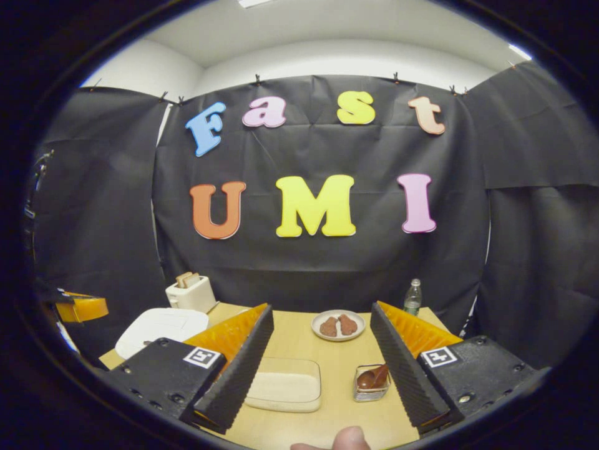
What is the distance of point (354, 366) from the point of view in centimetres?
42.4

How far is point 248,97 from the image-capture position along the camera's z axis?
0.92 meters

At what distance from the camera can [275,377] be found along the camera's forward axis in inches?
15.39

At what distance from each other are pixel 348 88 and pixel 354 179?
687 millimetres

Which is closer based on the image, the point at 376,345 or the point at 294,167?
the point at 376,345

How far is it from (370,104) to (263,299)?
4.340ft

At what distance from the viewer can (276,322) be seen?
2.331ft

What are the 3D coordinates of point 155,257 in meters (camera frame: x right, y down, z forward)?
(-0.776, 0.188, 0.848)

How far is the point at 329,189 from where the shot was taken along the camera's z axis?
2.967ft

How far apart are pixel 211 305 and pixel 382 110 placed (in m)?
1.44

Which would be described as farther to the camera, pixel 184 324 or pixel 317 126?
pixel 317 126

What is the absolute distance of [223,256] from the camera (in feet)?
3.06

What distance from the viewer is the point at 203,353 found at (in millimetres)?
64

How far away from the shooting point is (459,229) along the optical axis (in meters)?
0.77

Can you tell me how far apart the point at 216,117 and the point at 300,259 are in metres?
0.99

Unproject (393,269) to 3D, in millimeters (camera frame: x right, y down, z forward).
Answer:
(427, 230, 830)
